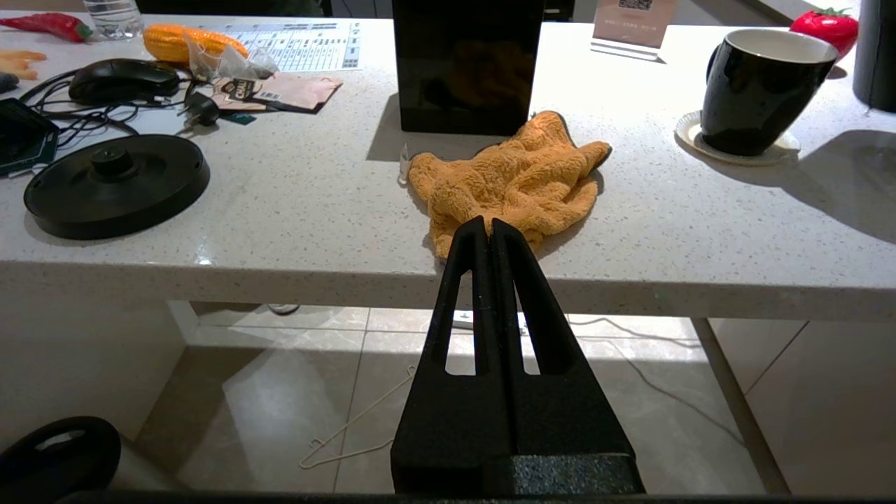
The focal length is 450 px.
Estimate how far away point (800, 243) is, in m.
0.371
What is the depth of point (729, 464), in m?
1.117
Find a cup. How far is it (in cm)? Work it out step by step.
Pixel: (760, 90)
Endpoints: (710, 59), (800, 114)
Size in the image = sqrt((800 - 710)^2 + (114 - 59)^2) = 105 px
Physical size ≈ 9.7 cm
Distance = focal length * physical size / size in the image = 450 * 9.7 / 105 = 41.6 cm
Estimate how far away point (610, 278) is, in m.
0.343
